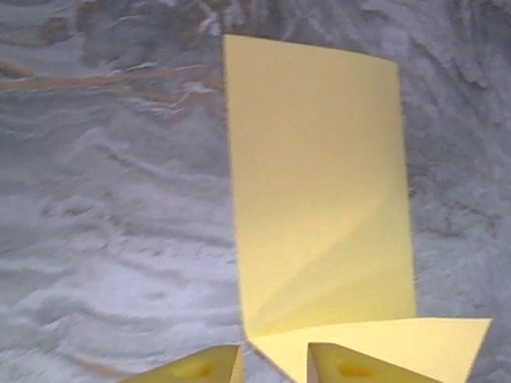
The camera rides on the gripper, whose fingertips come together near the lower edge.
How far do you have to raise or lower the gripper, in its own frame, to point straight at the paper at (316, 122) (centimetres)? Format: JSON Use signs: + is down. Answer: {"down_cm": -0.3}
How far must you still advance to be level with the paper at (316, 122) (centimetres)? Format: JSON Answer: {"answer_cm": 12.4}
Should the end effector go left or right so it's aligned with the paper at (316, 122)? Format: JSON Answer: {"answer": "right"}
